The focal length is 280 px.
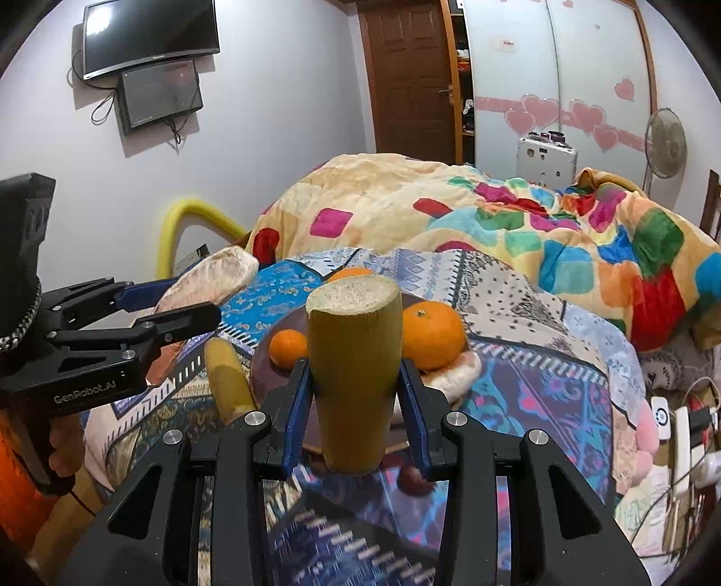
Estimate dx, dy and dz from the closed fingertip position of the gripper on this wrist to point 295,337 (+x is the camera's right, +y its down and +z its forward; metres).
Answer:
(-0.051, -0.003, 0.113)

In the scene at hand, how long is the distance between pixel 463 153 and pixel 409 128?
814mm

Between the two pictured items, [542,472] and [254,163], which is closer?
[542,472]

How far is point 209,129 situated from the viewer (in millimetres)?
1078

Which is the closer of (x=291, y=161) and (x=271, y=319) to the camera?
(x=271, y=319)

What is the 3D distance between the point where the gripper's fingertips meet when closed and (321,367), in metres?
0.034

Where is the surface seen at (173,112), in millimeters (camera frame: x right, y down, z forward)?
(-772, -802, 811)

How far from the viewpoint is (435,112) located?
1996 mm

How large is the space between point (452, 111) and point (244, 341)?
253.3 centimetres

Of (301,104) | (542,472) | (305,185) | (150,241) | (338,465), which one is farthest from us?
(301,104)

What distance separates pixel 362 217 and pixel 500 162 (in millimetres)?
1581

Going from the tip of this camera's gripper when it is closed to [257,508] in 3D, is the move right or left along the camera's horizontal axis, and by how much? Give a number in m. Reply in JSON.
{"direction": "left", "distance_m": 0.023}

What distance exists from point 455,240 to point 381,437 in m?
0.385

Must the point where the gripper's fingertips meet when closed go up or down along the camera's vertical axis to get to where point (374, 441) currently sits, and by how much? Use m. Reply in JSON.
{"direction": "down", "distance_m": 0.027}

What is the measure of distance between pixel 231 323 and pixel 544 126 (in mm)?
2031

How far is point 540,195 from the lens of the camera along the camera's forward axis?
74.7cm

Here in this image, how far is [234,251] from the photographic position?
170mm

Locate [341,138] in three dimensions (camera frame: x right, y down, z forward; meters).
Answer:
(-0.092, -1.389, 2.123)

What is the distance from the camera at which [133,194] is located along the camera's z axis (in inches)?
33.35

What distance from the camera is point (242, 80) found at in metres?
1.116

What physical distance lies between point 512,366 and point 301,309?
22.4 cm

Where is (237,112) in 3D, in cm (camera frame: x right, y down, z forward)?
(-62.9, -102.6, 118.1)

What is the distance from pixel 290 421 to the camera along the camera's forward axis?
0.079m

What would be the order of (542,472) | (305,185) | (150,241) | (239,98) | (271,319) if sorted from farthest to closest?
(239,98) → (150,241) → (305,185) → (271,319) → (542,472)

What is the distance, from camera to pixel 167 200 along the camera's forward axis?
1009 mm

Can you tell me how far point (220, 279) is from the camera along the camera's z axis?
16.1 cm
